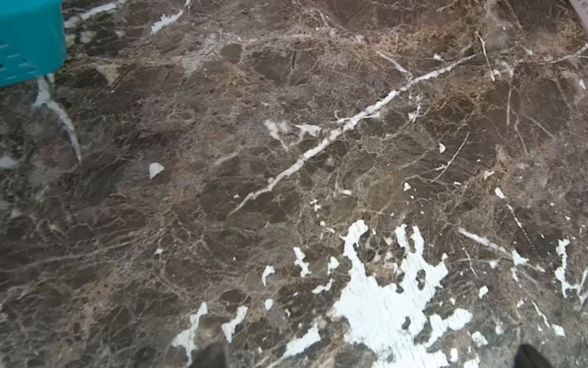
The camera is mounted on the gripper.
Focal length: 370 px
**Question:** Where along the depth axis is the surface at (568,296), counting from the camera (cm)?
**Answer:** around 30.1 centimetres

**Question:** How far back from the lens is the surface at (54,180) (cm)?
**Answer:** around 26.5 centimetres

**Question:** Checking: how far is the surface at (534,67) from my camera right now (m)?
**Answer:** around 0.355 metres

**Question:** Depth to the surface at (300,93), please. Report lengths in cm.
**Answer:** around 30.4 centimetres

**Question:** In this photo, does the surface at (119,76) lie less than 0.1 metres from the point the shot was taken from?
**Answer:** nope

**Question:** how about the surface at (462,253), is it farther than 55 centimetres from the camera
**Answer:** nope

